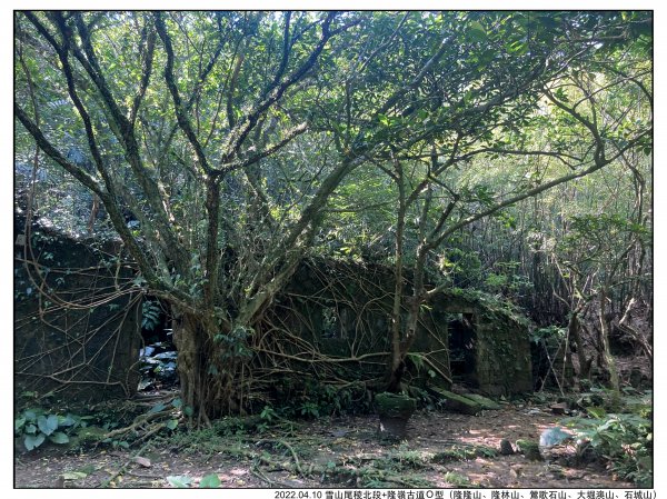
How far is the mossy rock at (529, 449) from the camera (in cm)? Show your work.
Opposite edges: (516, 440), (542, 459)
True span ~ 29.7 cm
Apparent span = sqrt((542 - 516)**2 + (459 - 440)**2) = 32 px
Focal length ~ 510 px
Distance from the camera = focal length * true span / apparent span = 510 * 29.7 / 32 = 473.3 cm
